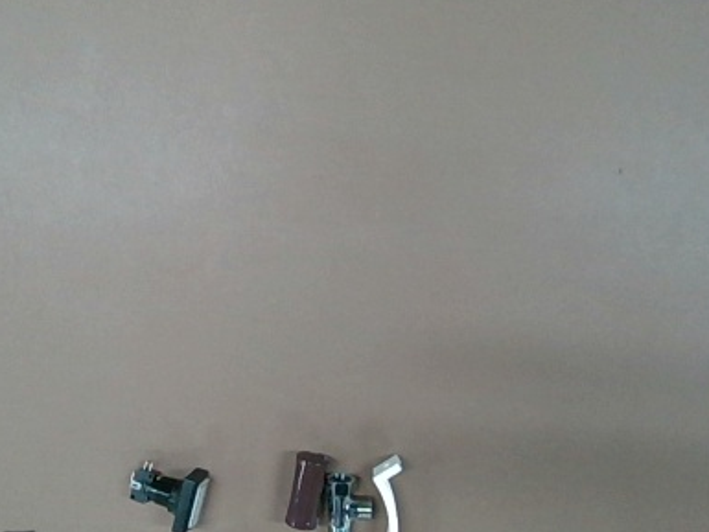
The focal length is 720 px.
Q1. the depth at the spot at pixel (205, 168) (cm)?
A1. I'd say 60.2 centimeters.

Q2. From this vantage point, how far off is the spot at pixel (107, 232) (cm)?
A2. Estimated at 60.0 centimeters.

Q3. Say whether the spot at pixel (83, 416) is located less than 80 centimeters from the camera that shot this.
A3. yes

Q4. What depth would a depth sensor at the camera report for the spot at pixel (514, 35) (cm)?
A4. About 61.2 centimeters.

Q5. Looking at this photo, what's the depth of the spot at pixel (39, 24) (cm)?
A5. It's roughly 59.0 centimeters from the lens.

Q6. Compute the depth of the spot at pixel (367, 76) in camera coordinates. Measure in cm.
A6. Its depth is about 60.6 centimeters.

Q7. From the camera, how far is the spot at pixel (391, 104) (cm)?
A7. Estimated at 60.8 centimeters.

